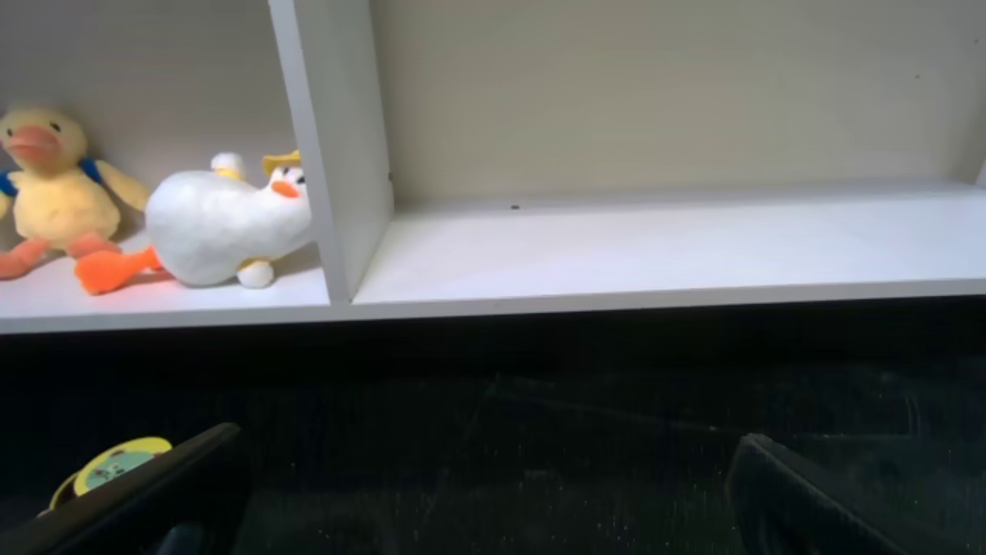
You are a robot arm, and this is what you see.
Question: Pretend the robot grabs the yellow plush duck and brings it to the white duck plush. Does the gripper carry it left or right in the frame?
Answer: right

Question: do the fingertips overshoot the white duck plush when the gripper goes 100 millimeters forward? Reply YES or NO.
Answer: NO

